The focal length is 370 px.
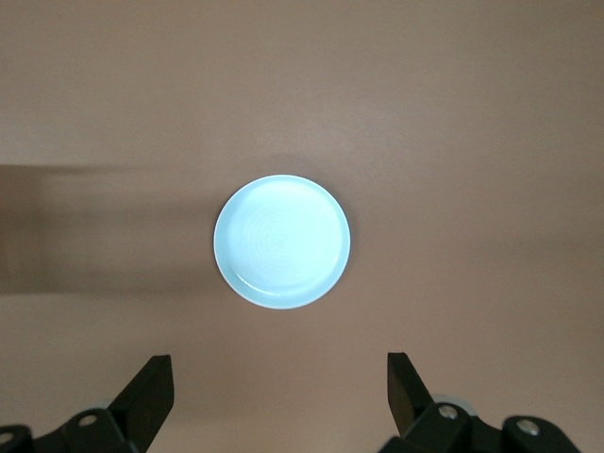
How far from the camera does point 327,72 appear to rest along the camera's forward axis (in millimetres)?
483

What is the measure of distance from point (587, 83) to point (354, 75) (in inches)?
13.15

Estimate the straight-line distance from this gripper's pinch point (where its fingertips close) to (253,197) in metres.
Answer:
0.351

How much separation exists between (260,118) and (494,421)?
0.593 m

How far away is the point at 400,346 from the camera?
550mm

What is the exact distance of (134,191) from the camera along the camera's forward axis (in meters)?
0.487

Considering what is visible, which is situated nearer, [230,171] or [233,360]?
[230,171]

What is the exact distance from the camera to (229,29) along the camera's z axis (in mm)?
465

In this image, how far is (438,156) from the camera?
51.1cm

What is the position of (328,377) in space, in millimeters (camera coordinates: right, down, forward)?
(37, 225, 549)

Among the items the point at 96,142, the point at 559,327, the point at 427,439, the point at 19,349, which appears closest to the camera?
the point at 427,439

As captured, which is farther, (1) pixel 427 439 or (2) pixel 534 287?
(2) pixel 534 287

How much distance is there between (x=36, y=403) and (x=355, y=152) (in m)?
0.578

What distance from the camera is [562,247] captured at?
54.6 cm

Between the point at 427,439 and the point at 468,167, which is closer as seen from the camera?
the point at 427,439

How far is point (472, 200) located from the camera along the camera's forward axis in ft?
1.720

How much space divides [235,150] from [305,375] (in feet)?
1.123

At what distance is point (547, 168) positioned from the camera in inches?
20.70

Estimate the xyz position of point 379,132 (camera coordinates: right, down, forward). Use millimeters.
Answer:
(103, -131, 500)

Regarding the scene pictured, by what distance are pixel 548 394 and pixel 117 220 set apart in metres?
0.710

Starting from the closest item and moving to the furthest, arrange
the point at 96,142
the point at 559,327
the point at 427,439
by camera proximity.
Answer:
the point at 427,439 < the point at 96,142 < the point at 559,327

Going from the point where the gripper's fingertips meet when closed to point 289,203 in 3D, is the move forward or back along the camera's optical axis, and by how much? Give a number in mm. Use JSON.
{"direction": "forward", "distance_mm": 337}

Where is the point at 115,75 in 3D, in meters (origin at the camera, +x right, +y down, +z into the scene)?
(-0.242, -0.196, 0.463)

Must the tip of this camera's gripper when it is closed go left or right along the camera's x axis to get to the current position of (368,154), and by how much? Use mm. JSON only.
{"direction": "right", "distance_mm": 99}

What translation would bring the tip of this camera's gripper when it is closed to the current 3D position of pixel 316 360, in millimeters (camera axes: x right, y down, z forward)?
(29, 139, 380)

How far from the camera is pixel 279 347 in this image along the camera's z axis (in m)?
0.536

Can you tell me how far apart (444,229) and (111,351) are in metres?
0.509
